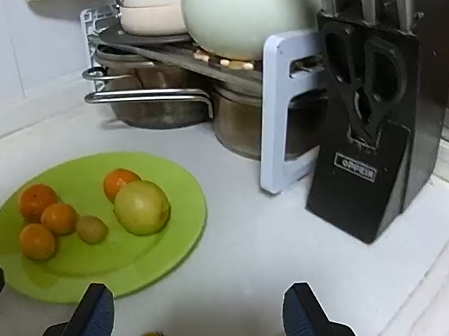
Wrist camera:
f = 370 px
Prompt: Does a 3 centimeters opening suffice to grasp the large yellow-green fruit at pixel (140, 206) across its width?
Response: no

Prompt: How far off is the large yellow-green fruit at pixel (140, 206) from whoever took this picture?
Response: It's roughly 32.2 centimeters from the lens.

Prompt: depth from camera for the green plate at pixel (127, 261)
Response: Roughly 31.7 centimeters.

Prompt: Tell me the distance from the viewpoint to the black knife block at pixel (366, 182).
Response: 30.2 centimeters, roughly.

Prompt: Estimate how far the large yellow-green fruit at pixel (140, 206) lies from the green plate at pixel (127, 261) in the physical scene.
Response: Roughly 4.9 centimeters.

